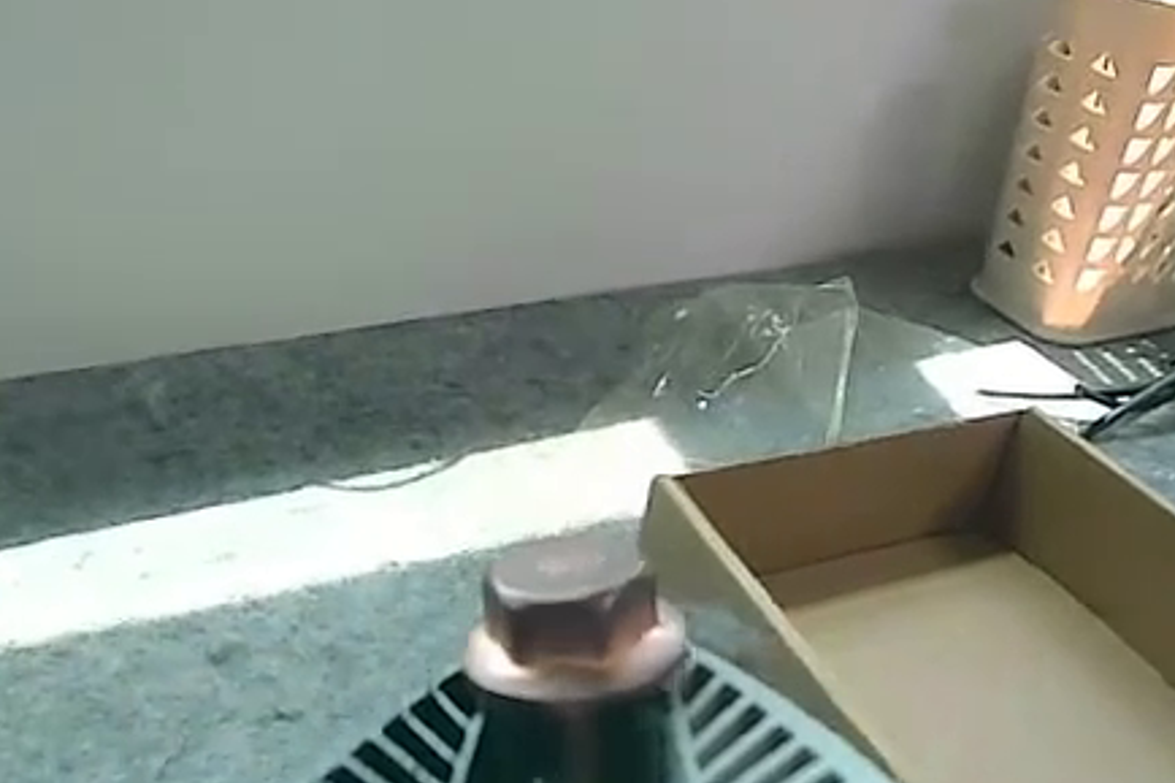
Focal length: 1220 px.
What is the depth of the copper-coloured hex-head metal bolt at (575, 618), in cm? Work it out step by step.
Real span ~ 1.5 cm
Opposite edges: (575, 537), (575, 703)
Span in pixels = 703 - 537 = 166 px
Depth = focal length * real span / span in pixels = 1220 * 1.5 / 166 = 11.0 cm
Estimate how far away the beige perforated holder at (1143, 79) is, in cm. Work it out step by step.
Real span ~ 16.1 cm
Opposite edges: (1106, 340), (1171, 4)
Span in pixels = sqrt((1171 - 1106)**2 + (340 - 4)**2) = 342 px
Depth = focal length * real span / span in pixels = 1220 * 16.1 / 342 = 57.4 cm
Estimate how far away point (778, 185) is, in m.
0.601
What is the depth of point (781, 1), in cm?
54.6
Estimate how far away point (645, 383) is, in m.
0.510
